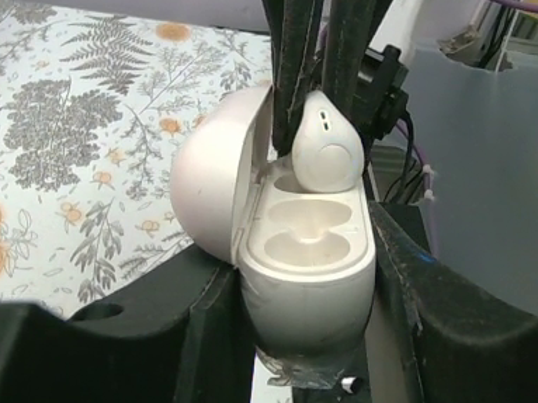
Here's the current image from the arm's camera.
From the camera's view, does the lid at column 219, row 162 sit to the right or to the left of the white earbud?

left

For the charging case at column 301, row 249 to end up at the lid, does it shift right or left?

left

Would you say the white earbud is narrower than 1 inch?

Yep

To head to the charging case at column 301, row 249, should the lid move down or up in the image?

down

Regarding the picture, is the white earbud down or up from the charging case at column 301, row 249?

up

